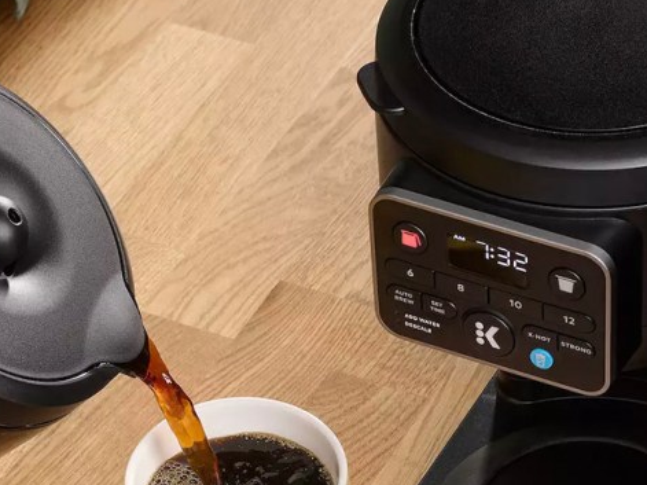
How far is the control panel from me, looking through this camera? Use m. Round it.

1.08 m

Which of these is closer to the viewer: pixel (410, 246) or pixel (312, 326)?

Pixel (410, 246)

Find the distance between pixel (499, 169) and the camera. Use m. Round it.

1.05 m

